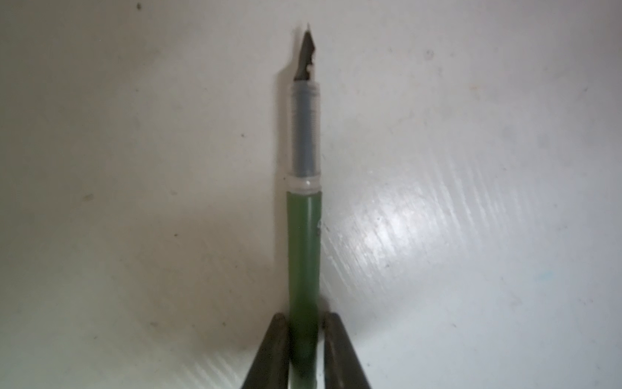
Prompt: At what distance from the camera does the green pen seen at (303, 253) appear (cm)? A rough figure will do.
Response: The depth is 8 centimeters.

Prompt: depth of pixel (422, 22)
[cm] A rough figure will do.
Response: Roughly 8 centimeters.

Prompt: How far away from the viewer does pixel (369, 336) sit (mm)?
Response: About 103 millimeters.

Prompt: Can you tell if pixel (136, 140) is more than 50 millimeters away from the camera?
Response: Yes.

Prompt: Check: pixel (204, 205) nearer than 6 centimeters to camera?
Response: No.

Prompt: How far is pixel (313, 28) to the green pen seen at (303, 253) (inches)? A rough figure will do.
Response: ~3 inches

